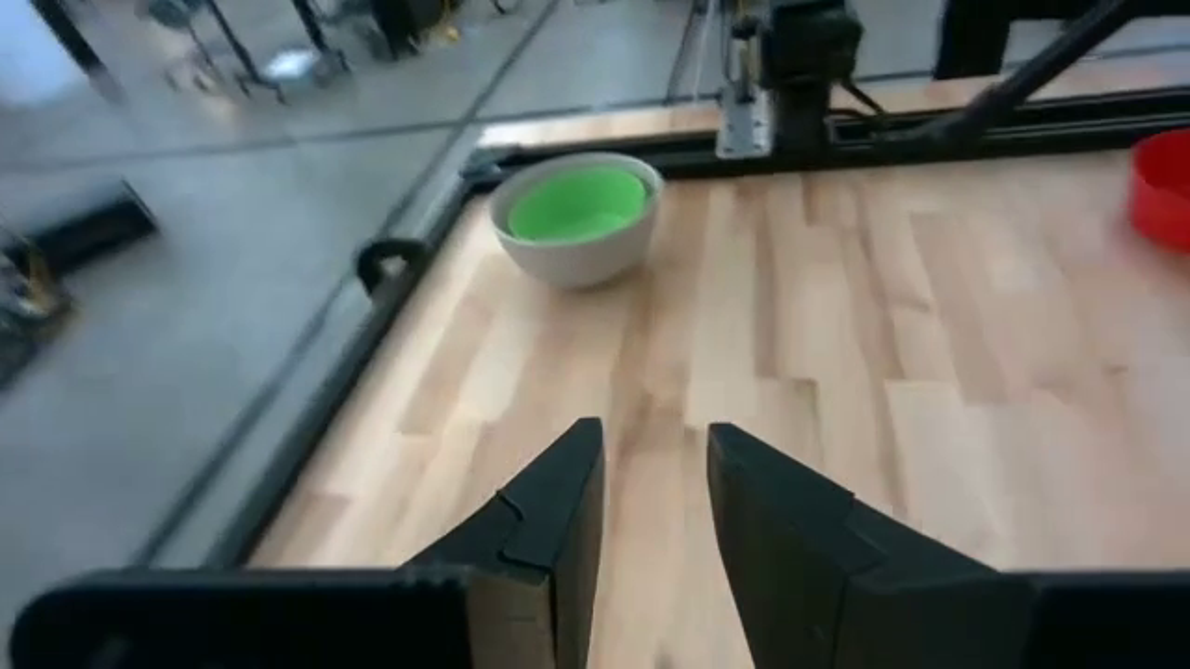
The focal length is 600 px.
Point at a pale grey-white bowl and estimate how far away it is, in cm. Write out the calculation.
Location: (584, 262)
Edges: (491, 220), (655, 220)
Span in pixels = 655 - 491 = 164 px
Physical span ≈ 14.2 cm
Distance from the camera = focal length · physical span / span in pixels = 600 · 14.2 / 164 = 52.0 cm
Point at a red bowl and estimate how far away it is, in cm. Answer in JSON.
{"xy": [1159, 207], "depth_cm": 42.9}
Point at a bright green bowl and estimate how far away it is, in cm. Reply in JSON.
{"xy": [588, 201], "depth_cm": 56.8}
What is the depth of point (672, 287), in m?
0.52
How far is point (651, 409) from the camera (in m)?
0.42
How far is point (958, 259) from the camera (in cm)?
47.3
